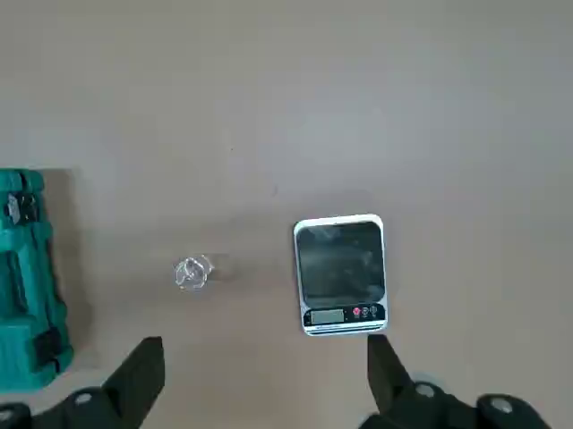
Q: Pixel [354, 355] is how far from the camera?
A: About 0.616 m.
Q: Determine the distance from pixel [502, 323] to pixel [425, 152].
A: About 0.335 m.
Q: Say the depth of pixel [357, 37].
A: About 0.548 m.
